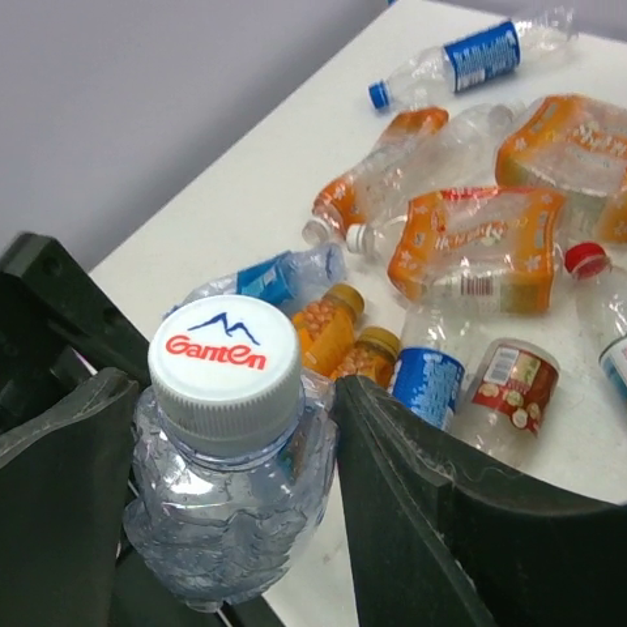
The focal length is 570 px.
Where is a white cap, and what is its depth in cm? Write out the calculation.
Pixel: (224, 346)
Endpoints: (211, 298), (245, 453)
Size in pixels = sqrt((245 - 211)**2 + (453 - 298)**2) = 159 px
Actual size ~ 3.4 cm
Distance from the camera = focal length * actual size / size in pixels = 570 * 3.4 / 159 = 12.2 cm
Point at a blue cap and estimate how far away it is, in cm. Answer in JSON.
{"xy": [378, 90], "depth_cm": 70.0}
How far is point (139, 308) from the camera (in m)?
0.688
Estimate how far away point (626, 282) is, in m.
0.442
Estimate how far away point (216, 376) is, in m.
0.110
